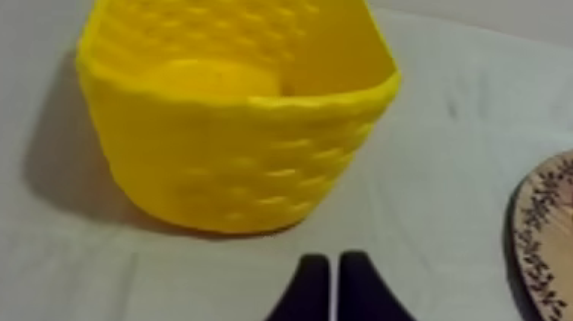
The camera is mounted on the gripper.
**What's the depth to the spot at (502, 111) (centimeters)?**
55.4 cm

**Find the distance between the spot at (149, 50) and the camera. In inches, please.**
19.1 in

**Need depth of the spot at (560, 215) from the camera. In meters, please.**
0.432 m

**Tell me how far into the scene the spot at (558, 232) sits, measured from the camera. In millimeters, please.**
417 mm

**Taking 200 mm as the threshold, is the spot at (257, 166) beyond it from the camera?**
yes

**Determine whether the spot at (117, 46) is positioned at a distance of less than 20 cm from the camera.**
no

